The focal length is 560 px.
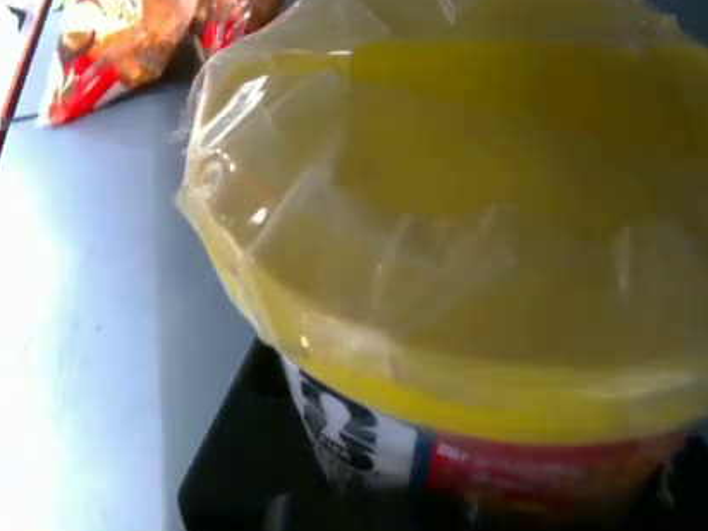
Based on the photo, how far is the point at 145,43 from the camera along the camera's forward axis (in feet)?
1.539

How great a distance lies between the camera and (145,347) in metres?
0.314

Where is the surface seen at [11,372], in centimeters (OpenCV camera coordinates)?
(-18.4, 5.7, 31.1)

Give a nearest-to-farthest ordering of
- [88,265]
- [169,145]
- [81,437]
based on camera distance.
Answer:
[81,437]
[88,265]
[169,145]

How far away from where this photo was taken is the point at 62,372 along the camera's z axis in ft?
1.009

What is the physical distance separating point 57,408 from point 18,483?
0.125 ft

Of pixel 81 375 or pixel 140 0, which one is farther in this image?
pixel 140 0

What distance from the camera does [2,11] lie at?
9.328 feet

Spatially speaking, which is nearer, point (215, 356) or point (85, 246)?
point (215, 356)

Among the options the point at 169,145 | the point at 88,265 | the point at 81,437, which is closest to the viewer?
the point at 81,437

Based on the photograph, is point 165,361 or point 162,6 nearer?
point 165,361

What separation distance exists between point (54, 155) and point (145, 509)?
0.310 m

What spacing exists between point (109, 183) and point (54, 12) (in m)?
0.371

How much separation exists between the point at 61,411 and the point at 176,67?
0.350 metres

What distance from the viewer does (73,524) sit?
0.828ft

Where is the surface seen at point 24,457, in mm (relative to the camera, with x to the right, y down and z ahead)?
(-156, 91, 276)

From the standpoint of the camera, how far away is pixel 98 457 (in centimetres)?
27.2

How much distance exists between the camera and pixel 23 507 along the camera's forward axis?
0.260 metres

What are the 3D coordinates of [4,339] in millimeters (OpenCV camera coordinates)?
(-197, 41, 326)

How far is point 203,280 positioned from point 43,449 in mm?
118

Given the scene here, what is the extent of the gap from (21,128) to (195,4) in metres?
0.181

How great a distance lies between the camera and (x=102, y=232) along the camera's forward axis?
38.0cm

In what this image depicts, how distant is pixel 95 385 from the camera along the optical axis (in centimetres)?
30.0
